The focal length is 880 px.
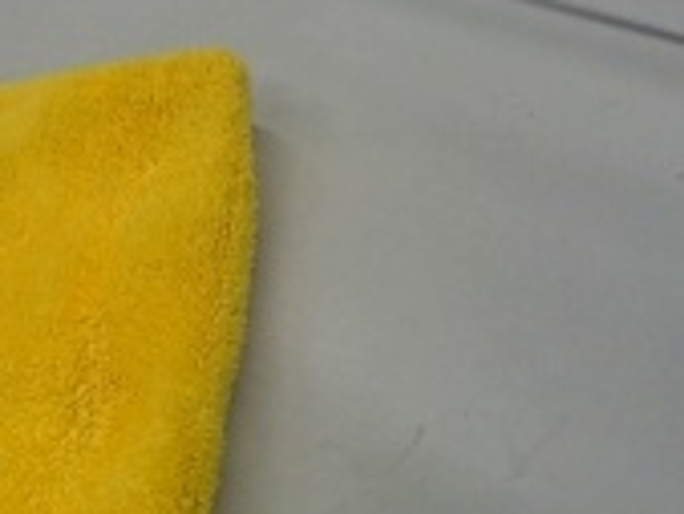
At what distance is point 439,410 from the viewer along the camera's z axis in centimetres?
16.2

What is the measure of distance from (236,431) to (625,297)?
79 mm

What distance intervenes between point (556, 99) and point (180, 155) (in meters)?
0.089

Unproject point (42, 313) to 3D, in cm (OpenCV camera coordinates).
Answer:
(-6.4, 1.2, 18.3)

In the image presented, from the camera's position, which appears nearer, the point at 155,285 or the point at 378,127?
the point at 155,285

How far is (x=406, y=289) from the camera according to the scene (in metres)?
0.182

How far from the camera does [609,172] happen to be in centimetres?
19.4

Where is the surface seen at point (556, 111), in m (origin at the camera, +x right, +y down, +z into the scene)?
(0.049, -0.033, 0.209)

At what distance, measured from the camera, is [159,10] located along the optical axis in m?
0.268

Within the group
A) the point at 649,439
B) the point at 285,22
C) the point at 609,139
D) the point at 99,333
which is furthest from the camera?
the point at 285,22

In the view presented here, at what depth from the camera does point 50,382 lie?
17.1 centimetres

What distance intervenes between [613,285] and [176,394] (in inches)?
3.42

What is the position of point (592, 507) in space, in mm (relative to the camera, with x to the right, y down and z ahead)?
(41, 42, 145)

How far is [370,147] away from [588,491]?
0.098 meters

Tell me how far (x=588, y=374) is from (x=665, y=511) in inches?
1.12

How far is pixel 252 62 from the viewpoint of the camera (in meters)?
0.241

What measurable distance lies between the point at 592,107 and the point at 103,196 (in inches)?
4.49

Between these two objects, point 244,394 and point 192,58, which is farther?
point 192,58

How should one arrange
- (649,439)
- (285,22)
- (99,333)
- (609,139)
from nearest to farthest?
1. (649,439)
2. (99,333)
3. (609,139)
4. (285,22)

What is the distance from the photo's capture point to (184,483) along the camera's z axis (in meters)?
0.153

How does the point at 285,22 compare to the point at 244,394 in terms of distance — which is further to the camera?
the point at 285,22

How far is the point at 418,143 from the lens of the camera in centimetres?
21.0

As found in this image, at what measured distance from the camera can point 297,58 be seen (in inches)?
9.43
